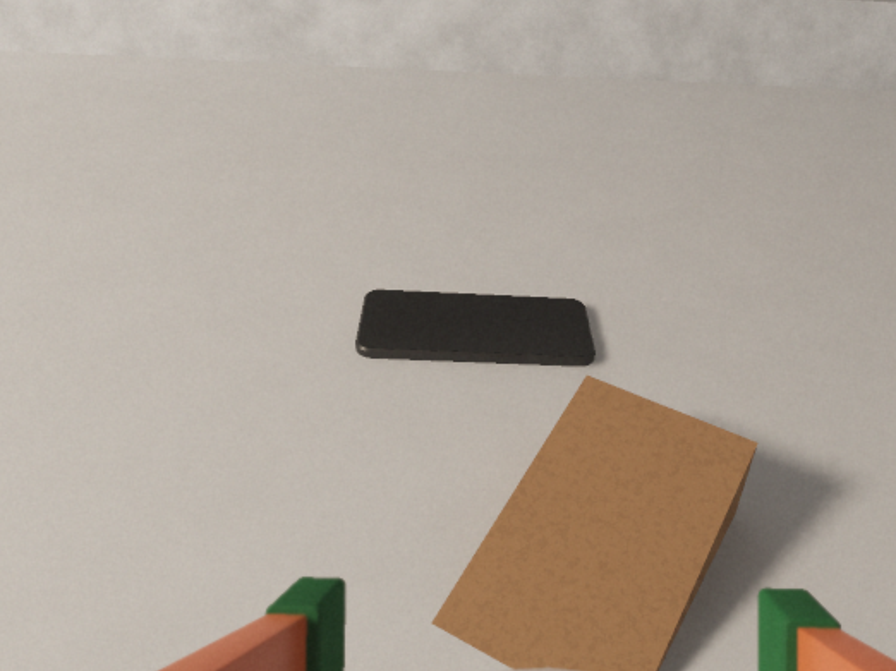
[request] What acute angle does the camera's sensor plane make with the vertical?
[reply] approximately 34 degrees
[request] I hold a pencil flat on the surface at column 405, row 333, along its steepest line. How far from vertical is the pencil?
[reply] approximately 90 degrees
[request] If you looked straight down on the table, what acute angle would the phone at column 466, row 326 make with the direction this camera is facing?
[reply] approximately 90 degrees
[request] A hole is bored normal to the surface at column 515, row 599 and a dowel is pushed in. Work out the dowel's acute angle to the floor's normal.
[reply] approximately 19 degrees
